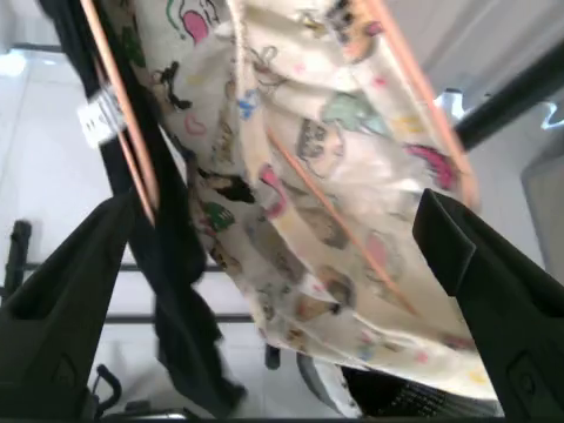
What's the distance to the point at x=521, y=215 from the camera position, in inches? 53.7 in
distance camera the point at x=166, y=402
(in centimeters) 98.6 cm
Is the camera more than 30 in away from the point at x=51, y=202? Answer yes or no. Yes
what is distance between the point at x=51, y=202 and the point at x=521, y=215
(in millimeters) 1523 mm
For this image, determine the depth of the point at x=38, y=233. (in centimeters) 105.0 cm
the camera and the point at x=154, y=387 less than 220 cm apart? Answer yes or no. Yes
